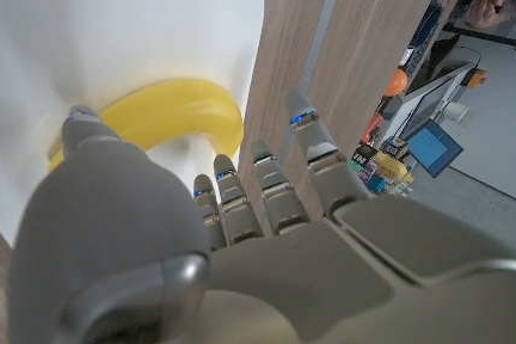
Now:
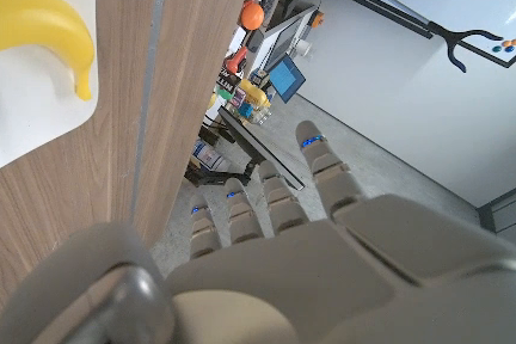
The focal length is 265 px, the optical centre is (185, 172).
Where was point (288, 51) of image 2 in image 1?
[432, 116]
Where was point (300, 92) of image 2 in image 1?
[454, 165]
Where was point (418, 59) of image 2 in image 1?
out of view
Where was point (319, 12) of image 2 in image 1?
[479, 70]
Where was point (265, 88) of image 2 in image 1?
[402, 159]
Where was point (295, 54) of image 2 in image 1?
[443, 119]
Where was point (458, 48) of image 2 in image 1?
out of view
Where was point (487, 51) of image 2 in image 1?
out of view
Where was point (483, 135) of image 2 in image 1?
out of view
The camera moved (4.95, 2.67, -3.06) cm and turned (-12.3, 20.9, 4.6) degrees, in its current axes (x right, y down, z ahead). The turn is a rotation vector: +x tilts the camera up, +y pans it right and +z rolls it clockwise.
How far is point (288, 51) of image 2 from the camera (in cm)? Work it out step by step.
In image 1: (432, 116)
Lens distortion: small, but non-square pixels can throw off triangulation
Depth by eye ≈ 195.1 cm
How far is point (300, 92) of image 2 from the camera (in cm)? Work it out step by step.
In image 1: (454, 165)
Lens distortion: small, but non-square pixels can throw off triangulation
Depth by eye ≈ 238.4 cm
